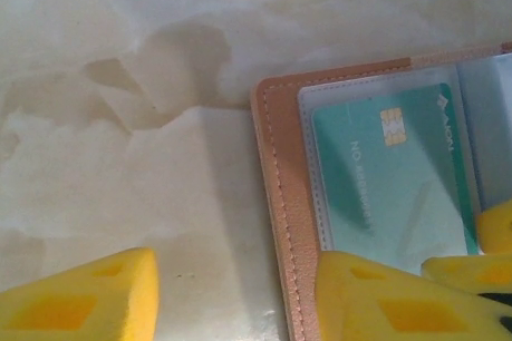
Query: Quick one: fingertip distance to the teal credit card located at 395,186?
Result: 6.3cm
